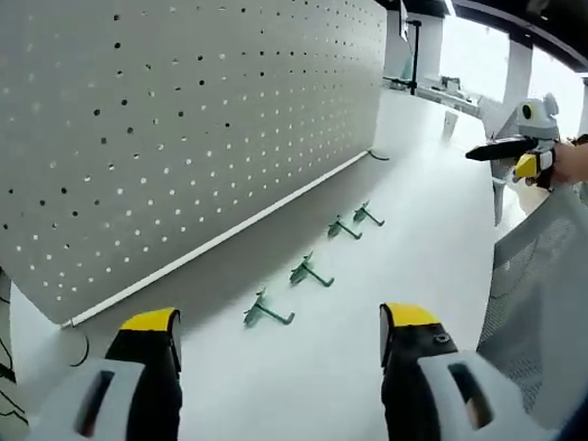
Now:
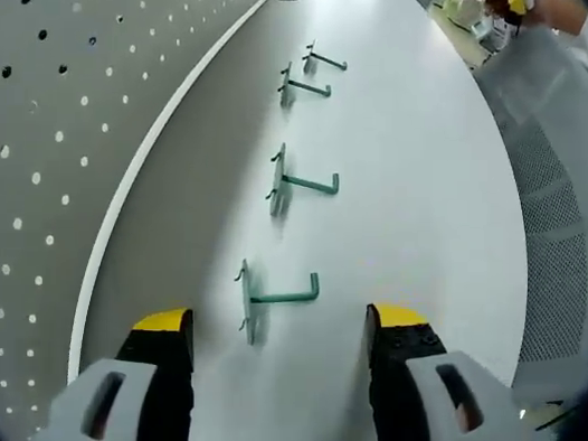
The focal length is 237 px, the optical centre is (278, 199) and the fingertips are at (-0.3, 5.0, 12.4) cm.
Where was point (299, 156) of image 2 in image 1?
[319, 263]
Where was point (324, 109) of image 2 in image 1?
[351, 245]
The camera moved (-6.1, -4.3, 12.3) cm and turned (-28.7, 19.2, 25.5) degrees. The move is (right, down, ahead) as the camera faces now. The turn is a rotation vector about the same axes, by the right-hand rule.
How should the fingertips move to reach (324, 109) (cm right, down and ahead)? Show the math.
In image 1: (351, 245)
Lens distortion: small
With the camera's turn undone = (351, 245) rotated by (28.7, -19.2, -25.5) degrees = (258, 108)
Shift in x = 258 - 324 = -66 px
Pixels from centre = 258 - 278 = -20 px
Depth = (focal length * move right - pixels from centre * move ahead) / shift = (237 * (-6.1) - (-20) * 12.3) / (-66) = (-1445.7 - (-246)) / (-66) = -1199.7 / (-66) = 18.2 cm
Right of the camera ~ 3.8 cm
Down from the camera ~ -7.4 cm
Offset = (right, down, depth) - fingertips = (3.8, -7.4, 18.2) - (-0.3, 5.0, 12.4) = (4.1, -12.4, 5.8) cm
Between the fingers? no
